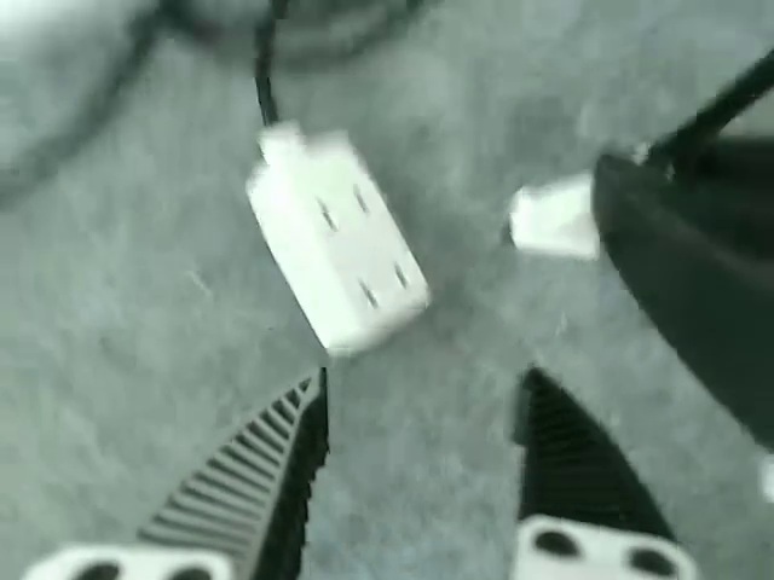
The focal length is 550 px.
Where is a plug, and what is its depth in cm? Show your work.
Pixel: (342, 254)
Edges: (275, 260), (386, 203)
Size in the image = sqrt((386 - 275)**2 + (260 - 203)**2) = 125 px
Real size ~ 3.4 cm
Depth = focal length * real size / size in the image = 550 * 3.4 / 125 = 15.0 cm
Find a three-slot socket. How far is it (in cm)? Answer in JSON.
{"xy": [331, 222], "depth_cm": 14.1}
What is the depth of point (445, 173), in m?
0.17
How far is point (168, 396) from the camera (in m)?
0.15
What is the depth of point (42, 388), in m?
0.15
